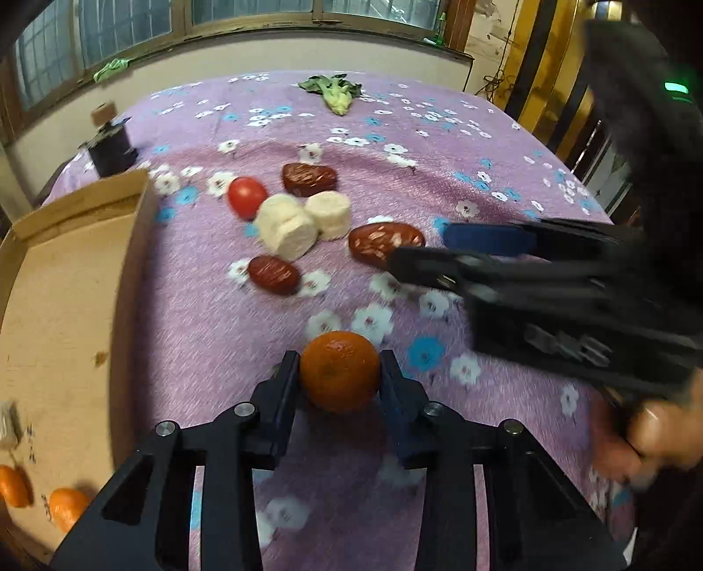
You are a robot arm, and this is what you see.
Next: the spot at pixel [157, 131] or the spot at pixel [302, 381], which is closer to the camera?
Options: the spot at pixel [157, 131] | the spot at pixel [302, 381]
the spot at pixel [302, 381]
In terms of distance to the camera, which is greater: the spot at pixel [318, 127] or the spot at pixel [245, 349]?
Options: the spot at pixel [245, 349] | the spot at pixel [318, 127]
the spot at pixel [318, 127]
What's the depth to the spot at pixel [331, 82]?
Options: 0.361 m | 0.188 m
0.361 m
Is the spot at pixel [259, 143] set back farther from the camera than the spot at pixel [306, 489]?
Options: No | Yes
Yes
